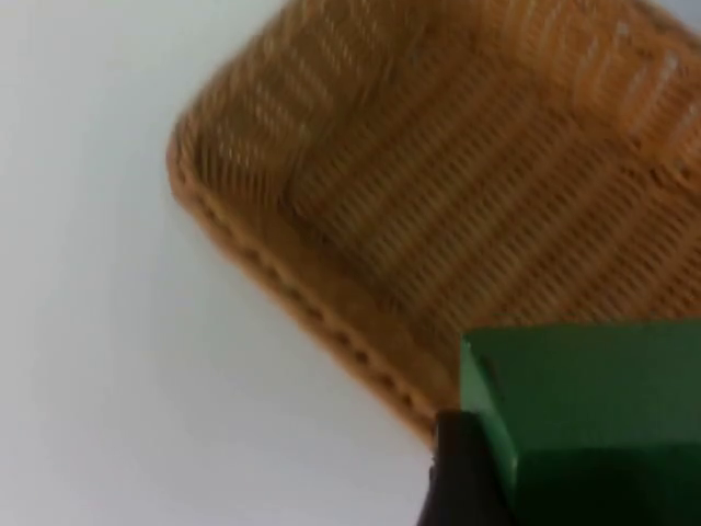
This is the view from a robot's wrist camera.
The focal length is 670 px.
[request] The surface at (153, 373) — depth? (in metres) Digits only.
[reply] 0.337
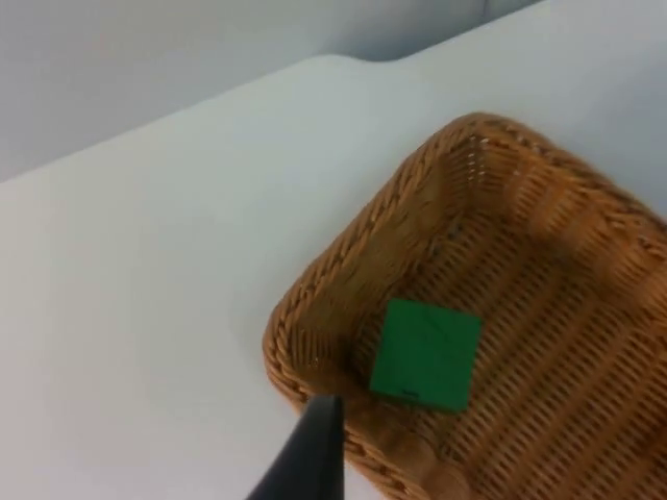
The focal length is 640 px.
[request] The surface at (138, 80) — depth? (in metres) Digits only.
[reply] 0.396
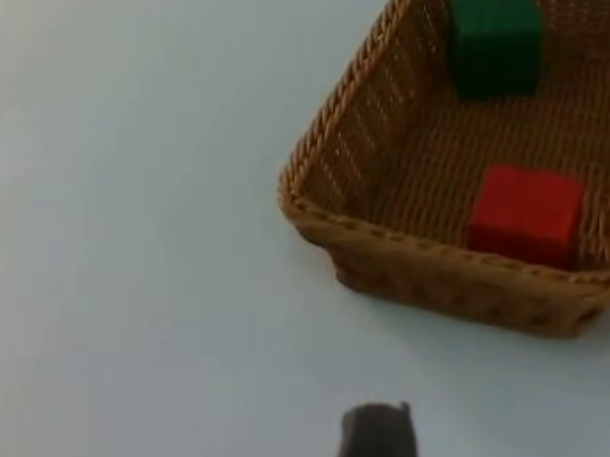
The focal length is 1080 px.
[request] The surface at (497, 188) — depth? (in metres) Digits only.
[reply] 0.546
